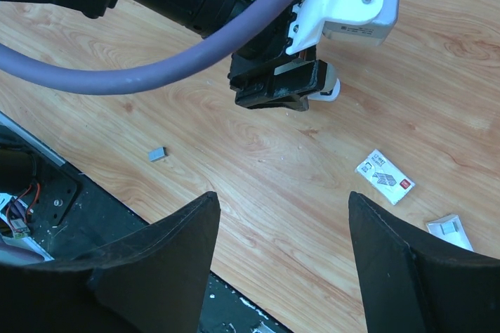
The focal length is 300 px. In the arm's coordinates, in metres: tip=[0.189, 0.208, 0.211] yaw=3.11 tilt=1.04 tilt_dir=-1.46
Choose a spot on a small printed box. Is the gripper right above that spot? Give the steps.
Small printed box: pixel (376, 168)
Going straight down, the gripper lands at: (322, 203)
Offset right in the picture ≈ 0.059 m
Offset up in the picture ≈ 0.035 m
Picture right, in the arm's axes = (cos(yaw), sin(yaw)) = (cos(3.11), sin(3.11)) = (-1.000, 0.032)
Picture up, in the arm's axes = (-sin(yaw), cos(yaw)) = (-0.032, -1.000)
Move = offset right · picture right + offset up · picture up = 0.059 · (-1.000, 0.032) + 0.035 · (-0.032, -1.000) = (-0.060, -0.033) m
New position = tip + move = (0.189, 0.208) + (-0.060, -0.033) = (0.129, 0.175) m
Distance to move = √((-0.060)² + (-0.033)²) = 0.068 m
Lined up (within 0.02 m)? 0.068 ≥ 0.02, so no
